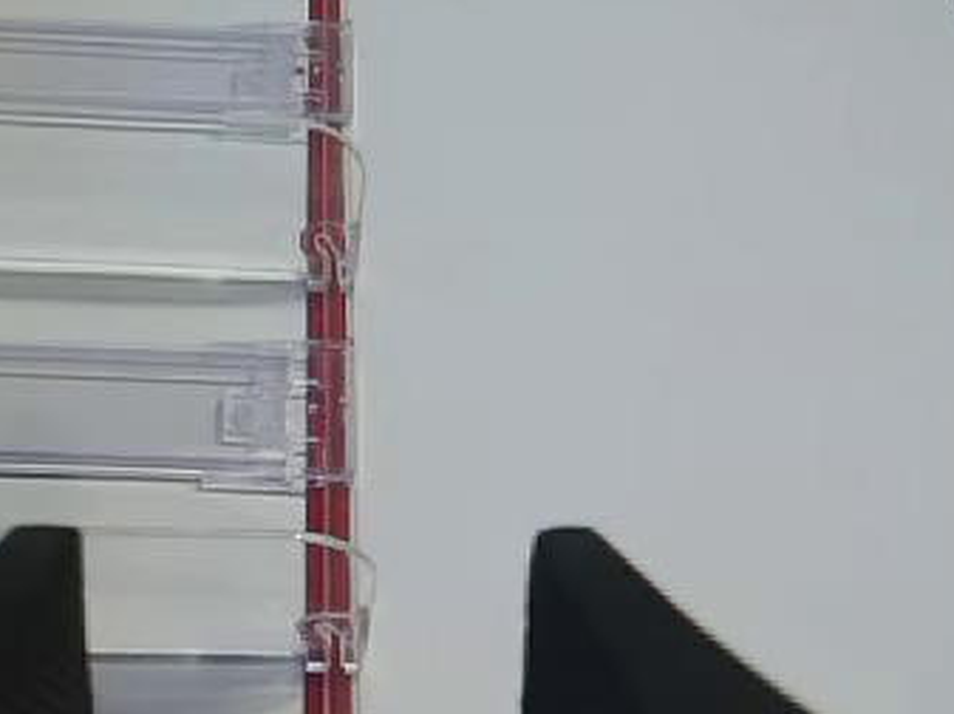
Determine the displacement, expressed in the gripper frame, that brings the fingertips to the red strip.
right by 4 mm / down by 117 mm / forward by 135 mm
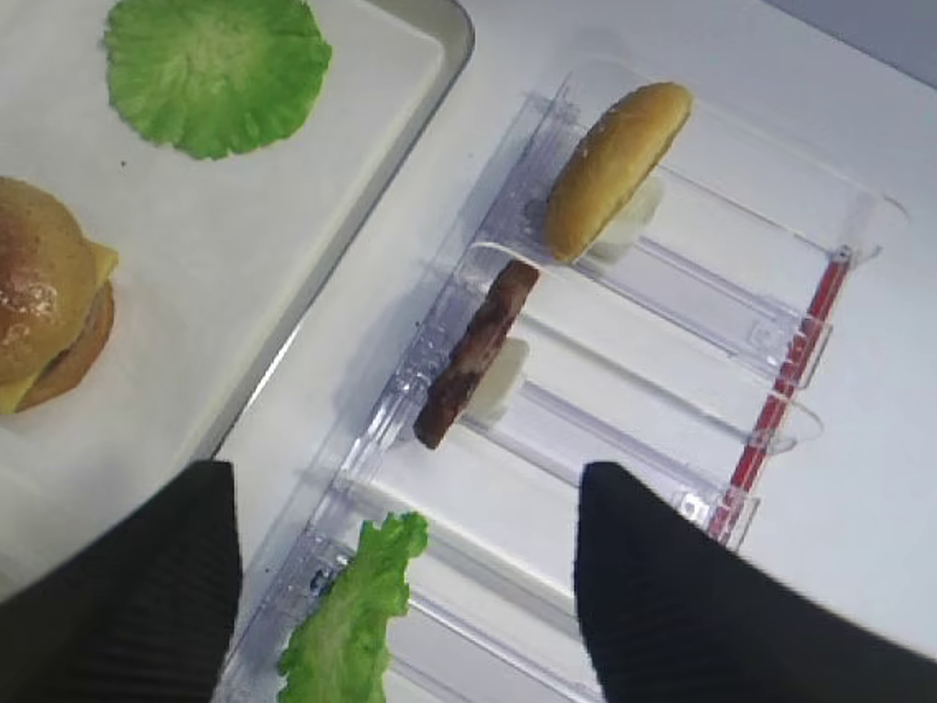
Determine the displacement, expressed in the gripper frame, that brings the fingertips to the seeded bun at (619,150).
right by 86 mm / up by 17 mm / forward by 229 mm
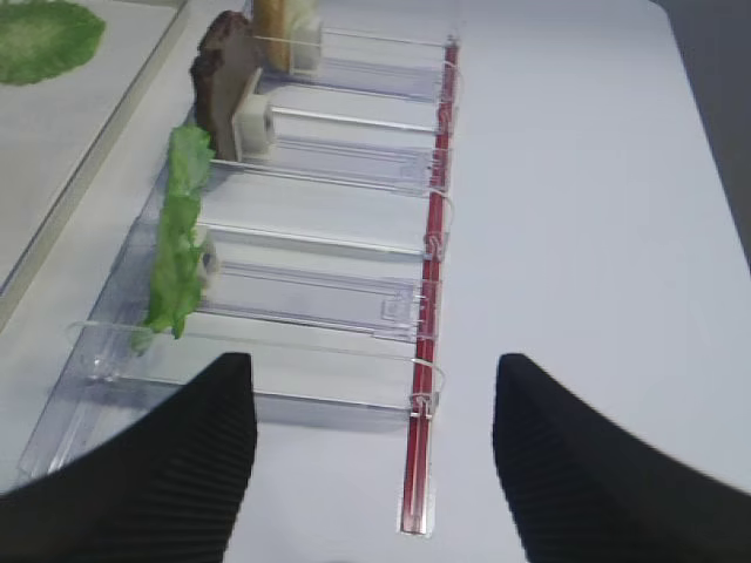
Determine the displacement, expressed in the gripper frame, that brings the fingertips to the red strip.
right by 21 mm / down by 120 mm / forward by 130 mm
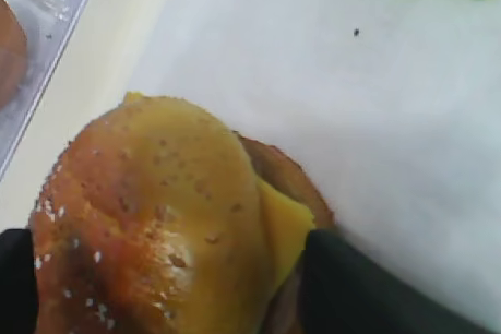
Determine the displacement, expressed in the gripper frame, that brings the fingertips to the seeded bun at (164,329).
left by 2 mm / down by 12 mm / back by 10 mm
